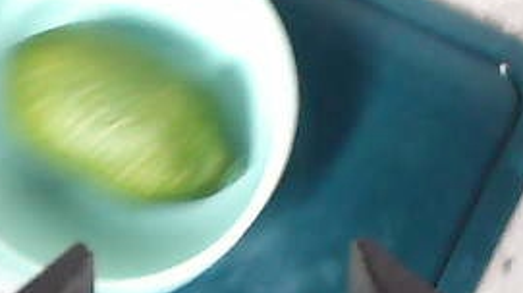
1. How long is the green avocado at its longest point? Round it.
Roughly 8 cm.
2. Not the length, the width: how wide is the green avocado? Round it.
Roughly 5 cm.
